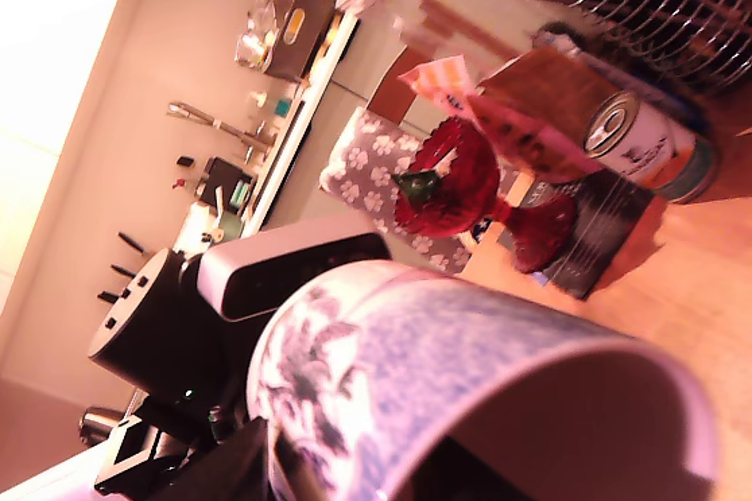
- how long the small tin can is? Give it in centimetres.
- I make the small tin can about 10.0 centimeters.
- Compare the depth of the mug @ <391, 361> and the small tin can; which is closer to the camera?
- The nearer one is the mug.
